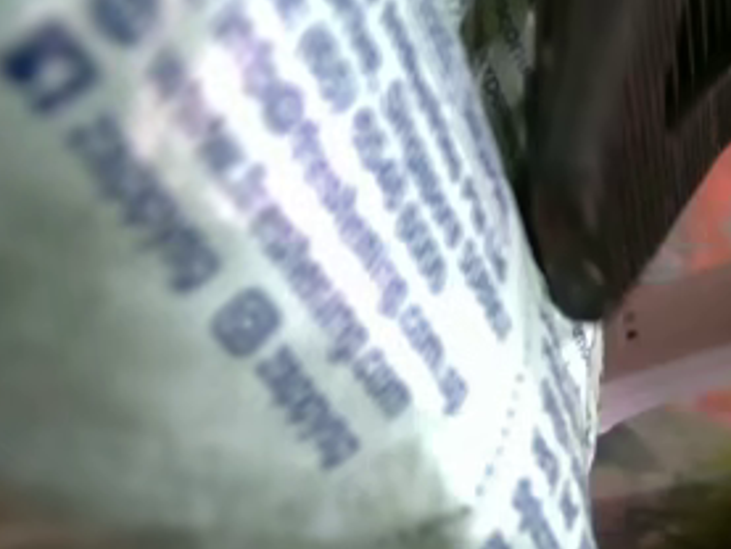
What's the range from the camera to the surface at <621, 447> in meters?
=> 1.34 m.
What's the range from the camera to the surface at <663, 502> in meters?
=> 1.38 m.
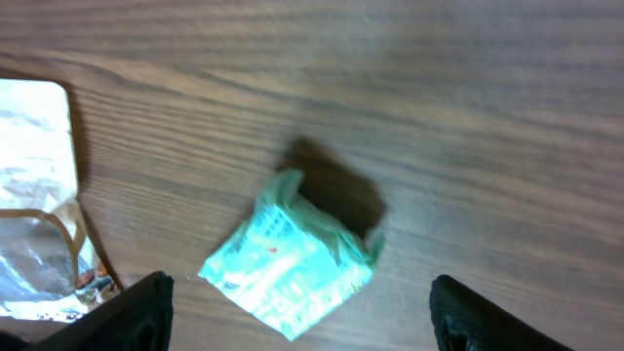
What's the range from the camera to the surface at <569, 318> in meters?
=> 0.17 m.
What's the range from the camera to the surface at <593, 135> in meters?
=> 0.13 m.
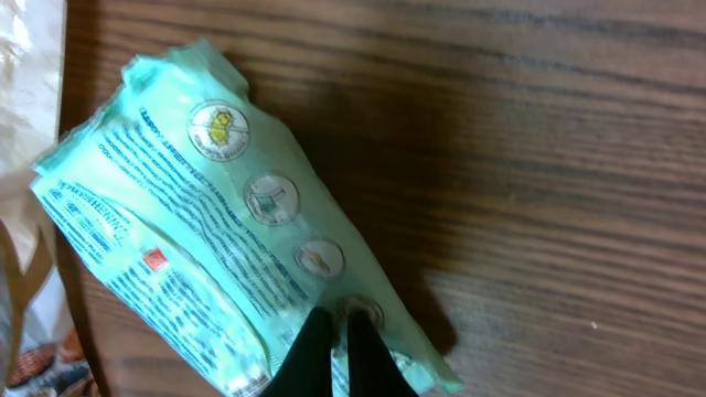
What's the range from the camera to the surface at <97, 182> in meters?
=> 0.09 m.
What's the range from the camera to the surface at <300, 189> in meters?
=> 0.08 m.
